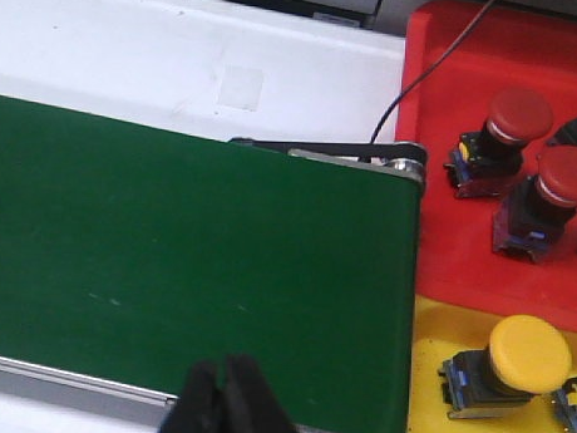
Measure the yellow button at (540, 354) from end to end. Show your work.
True span ~ 3.7 cm
Edges: (491, 354), (570, 354)
Span in the image = 570 - 491 = 79 px
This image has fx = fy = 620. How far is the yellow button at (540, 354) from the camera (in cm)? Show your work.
Depth = focal length * true span / span in the image = 620 * 3.7 / 79 = 29.0 cm
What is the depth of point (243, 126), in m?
0.450
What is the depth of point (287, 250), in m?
0.324
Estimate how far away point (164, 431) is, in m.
0.086
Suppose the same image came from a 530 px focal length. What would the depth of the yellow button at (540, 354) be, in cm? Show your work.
Depth = focal length * true span / span in the image = 530 * 3.7 / 79 = 24.8 cm
